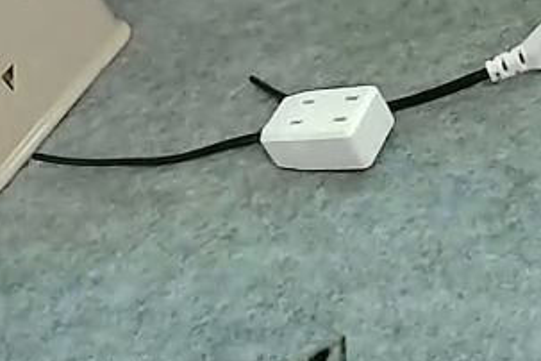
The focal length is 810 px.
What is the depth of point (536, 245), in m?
0.255
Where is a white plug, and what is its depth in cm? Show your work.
Pixel: (336, 127)
Opposite edges: (261, 133), (391, 125)
Apparent span = √((391 - 261)² + (133 - 125)²) = 130 px
Real span ≈ 4.9 cm
Depth = focal length × real span / apparent span = 810 × 4.9 / 130 = 30.5 cm
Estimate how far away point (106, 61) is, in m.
0.438
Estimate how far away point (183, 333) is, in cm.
27.5
